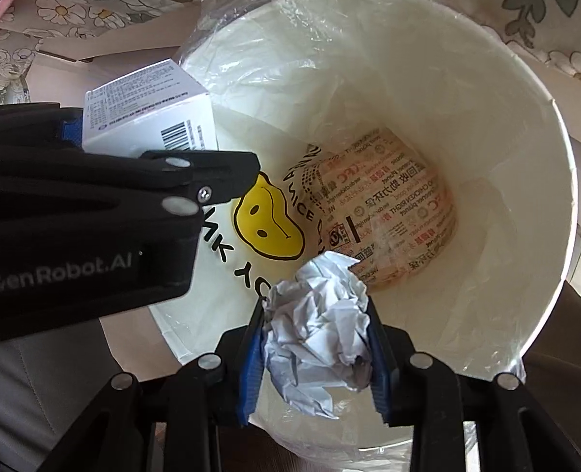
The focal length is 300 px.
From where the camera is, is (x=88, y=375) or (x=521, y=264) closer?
(x=521, y=264)

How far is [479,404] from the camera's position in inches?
2.31

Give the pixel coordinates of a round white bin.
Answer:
(553, 188)

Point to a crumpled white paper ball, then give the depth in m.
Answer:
(317,329), 0.090 m

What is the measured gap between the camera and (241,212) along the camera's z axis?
10.87 inches

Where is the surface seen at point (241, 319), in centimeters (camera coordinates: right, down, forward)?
(-3.9, 6.5, 22.3)

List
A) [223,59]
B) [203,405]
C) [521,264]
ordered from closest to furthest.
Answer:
[203,405] → [521,264] → [223,59]

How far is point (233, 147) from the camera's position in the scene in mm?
241

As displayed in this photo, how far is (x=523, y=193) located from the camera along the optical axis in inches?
4.74

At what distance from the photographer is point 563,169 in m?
0.083

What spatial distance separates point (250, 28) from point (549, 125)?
162 millimetres

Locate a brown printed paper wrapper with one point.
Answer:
(390,207)

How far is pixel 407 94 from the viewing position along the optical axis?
0.199 metres

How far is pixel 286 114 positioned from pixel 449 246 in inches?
9.15

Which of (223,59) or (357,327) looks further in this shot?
(223,59)

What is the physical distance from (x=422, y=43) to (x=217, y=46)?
116 millimetres

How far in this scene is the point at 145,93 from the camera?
0.284 ft

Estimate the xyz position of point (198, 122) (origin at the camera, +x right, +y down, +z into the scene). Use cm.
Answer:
(-3.0, -3.6, 8.7)

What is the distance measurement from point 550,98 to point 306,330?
0.138 metres

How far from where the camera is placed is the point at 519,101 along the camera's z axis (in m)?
0.098
